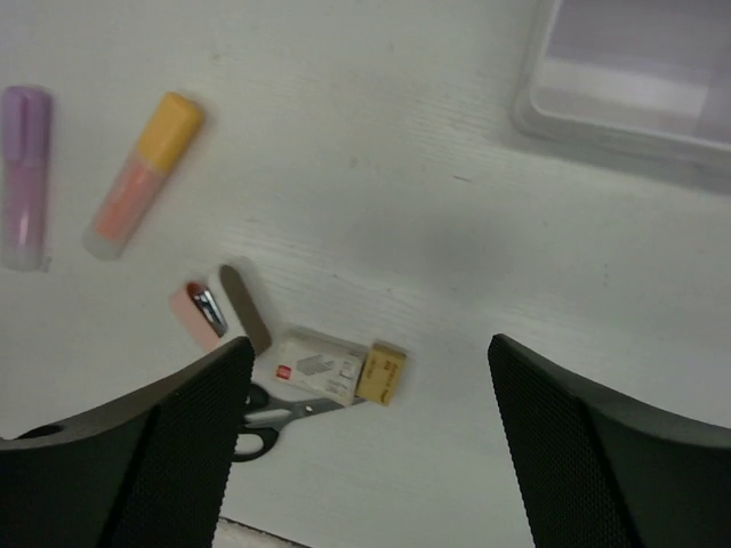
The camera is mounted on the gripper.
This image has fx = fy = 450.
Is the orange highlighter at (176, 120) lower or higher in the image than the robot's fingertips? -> Higher
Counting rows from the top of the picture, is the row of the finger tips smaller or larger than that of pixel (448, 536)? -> Smaller
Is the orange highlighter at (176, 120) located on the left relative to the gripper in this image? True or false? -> True
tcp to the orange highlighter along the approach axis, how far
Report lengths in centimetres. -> 14.9 cm
